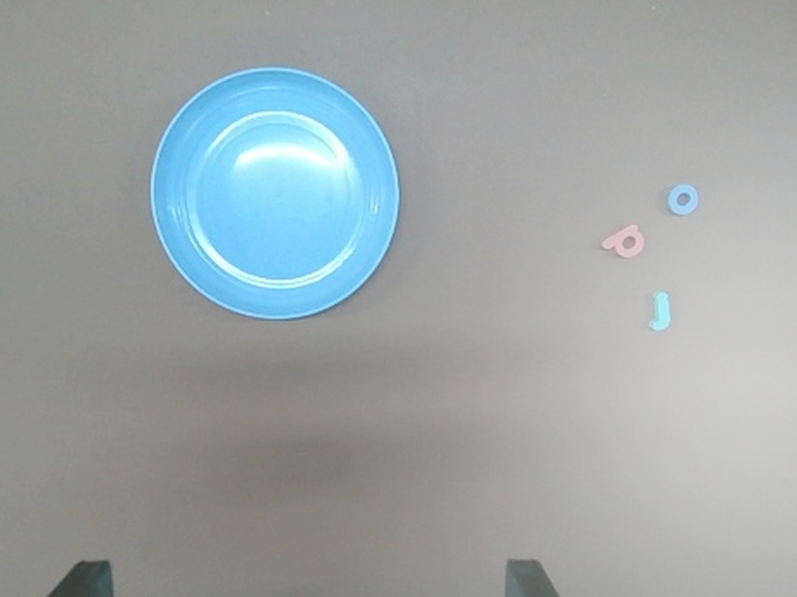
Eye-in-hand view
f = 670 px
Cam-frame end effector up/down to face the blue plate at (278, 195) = up
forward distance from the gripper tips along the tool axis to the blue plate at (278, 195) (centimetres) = 39.9
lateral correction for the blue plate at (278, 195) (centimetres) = left by 5.2
